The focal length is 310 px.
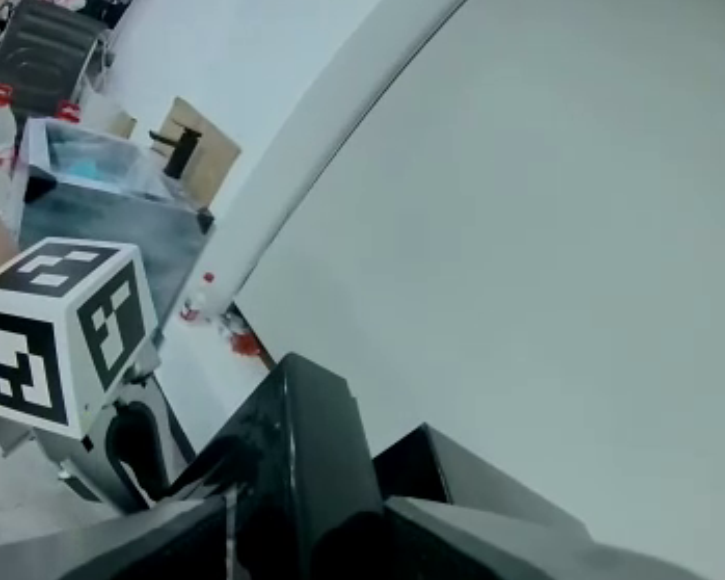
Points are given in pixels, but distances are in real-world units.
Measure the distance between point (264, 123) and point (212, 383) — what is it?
851 millimetres

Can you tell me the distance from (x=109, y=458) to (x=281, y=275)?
0.94 m

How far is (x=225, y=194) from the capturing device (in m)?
0.91

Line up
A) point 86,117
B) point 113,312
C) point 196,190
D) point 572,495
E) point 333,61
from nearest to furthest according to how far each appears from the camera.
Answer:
point 113,312 < point 572,495 < point 333,61 < point 196,190 < point 86,117

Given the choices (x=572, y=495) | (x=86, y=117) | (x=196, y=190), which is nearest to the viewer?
(x=572, y=495)

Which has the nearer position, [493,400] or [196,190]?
[493,400]

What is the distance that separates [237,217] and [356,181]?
37.9 cm

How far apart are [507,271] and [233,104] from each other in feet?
3.17

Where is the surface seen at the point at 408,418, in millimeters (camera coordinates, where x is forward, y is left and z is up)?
(822, -134, -348)

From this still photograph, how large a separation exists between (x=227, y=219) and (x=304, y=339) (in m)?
0.45

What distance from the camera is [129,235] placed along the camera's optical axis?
69.8cm

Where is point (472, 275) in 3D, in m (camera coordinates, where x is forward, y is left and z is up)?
(0.795, -0.274, 0.040)

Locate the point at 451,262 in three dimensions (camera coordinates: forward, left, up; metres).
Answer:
(0.822, -0.228, 0.071)

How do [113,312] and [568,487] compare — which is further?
[568,487]

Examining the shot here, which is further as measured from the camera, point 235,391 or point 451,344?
point 235,391

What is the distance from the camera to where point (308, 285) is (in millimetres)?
1008

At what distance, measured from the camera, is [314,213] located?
3.356 ft

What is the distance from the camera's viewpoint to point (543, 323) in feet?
2.34

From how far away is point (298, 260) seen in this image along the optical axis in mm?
1035

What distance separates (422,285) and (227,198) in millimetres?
625

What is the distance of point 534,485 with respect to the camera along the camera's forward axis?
2.156 feet

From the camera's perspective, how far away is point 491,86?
2.659 feet

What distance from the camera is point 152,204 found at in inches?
27.64
